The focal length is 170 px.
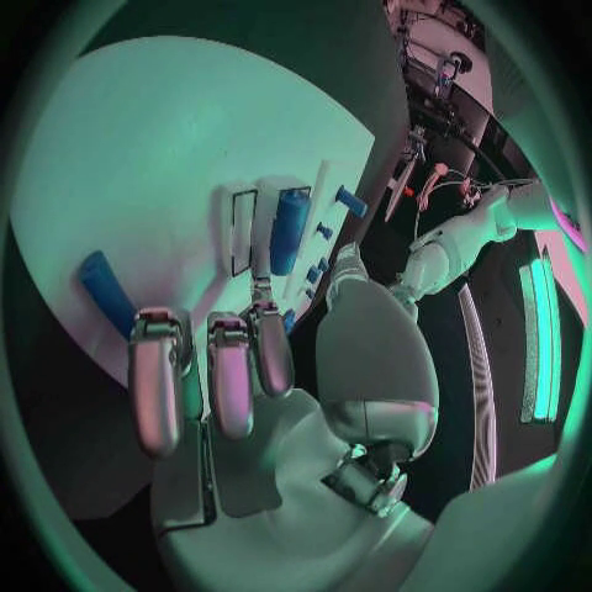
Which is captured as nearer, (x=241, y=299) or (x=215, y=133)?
(x=215, y=133)

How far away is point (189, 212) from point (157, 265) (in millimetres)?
32

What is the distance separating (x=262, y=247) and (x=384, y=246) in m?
1.86

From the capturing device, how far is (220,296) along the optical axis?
143mm

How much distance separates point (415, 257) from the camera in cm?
30.8

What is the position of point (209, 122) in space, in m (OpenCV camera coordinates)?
(-0.043, -0.071, 0.061)

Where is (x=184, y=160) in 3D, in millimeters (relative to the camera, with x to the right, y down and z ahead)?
(-55, -55, 64)

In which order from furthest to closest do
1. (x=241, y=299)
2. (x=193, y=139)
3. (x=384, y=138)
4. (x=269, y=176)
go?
(x=384, y=138)
(x=241, y=299)
(x=269, y=176)
(x=193, y=139)

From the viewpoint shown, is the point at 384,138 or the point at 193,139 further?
the point at 384,138

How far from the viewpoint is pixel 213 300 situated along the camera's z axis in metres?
0.14

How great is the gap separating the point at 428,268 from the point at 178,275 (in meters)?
0.41

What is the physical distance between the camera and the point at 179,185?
0.07m

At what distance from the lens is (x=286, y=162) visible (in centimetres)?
11.8

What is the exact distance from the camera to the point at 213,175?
0.267ft

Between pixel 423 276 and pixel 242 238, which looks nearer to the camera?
pixel 242 238

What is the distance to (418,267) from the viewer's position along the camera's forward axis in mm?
292

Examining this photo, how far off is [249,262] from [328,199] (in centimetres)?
12.8

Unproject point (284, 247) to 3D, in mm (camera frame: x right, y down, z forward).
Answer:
(-6, -31, 132)

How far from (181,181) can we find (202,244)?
0.04 metres

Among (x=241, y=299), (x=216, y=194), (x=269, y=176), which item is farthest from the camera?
(x=241, y=299)

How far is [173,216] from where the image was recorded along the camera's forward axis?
0.245ft

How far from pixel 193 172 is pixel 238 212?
0.113 ft

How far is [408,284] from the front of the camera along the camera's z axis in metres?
0.31
